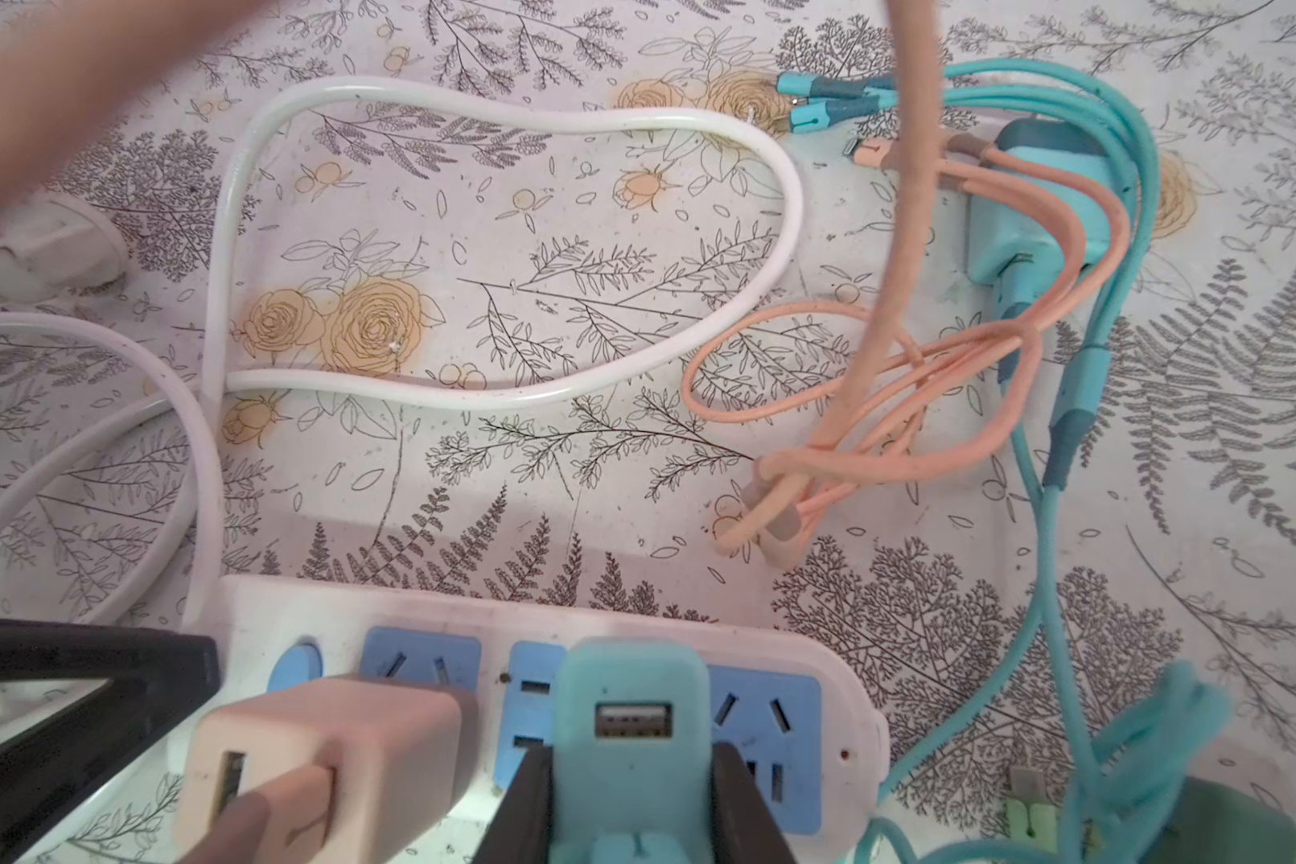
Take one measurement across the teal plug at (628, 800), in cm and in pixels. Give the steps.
Actual size ≈ 2.4 cm
Opposite edges: (553, 800), (710, 800)
Size in the image = 710 - 553 = 157 px
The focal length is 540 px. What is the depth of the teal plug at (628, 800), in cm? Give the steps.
Depth = focal length * actual size / size in the image = 540 * 2.4 / 157 = 8.3 cm
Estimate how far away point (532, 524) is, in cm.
18.6
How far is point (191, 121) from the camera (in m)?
0.249
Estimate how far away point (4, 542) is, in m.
0.201
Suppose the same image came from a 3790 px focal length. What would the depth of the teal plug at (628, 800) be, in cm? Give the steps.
Depth = focal length * actual size / size in the image = 3790 * 2.4 / 157 = 57.9 cm
